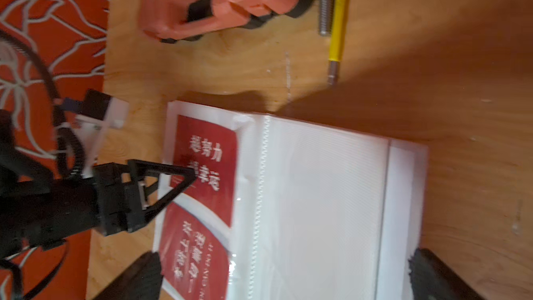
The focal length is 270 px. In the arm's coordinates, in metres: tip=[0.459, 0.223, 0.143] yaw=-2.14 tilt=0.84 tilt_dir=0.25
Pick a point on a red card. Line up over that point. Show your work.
Red card: pixel (192, 254)
Where the gripper would land: (401, 201)
Offset right in the picture ≈ -0.233 m
Offset up in the picture ≈ -0.089 m
Picture right, in the arm's axes = (cos(yaw), sin(yaw)) = (cos(-2.14), sin(-2.14)) = (-0.539, -0.842)
Picture up, in the arm's axes = (-sin(yaw), cos(yaw)) = (0.842, -0.539)
Move = offset right × picture right + offset up × picture up = -0.233 × (-0.539, -0.842) + (-0.089) × (0.842, -0.539) = (0.051, 0.244) m
Goal = tip + move = (0.459, 0.223) + (0.051, 0.244) = (0.510, 0.467) m
Length of the move = √(0.051² + 0.244²) = 0.249 m
Already lined up (within 0.02 m)? 0.249 ≥ 0.02, so no
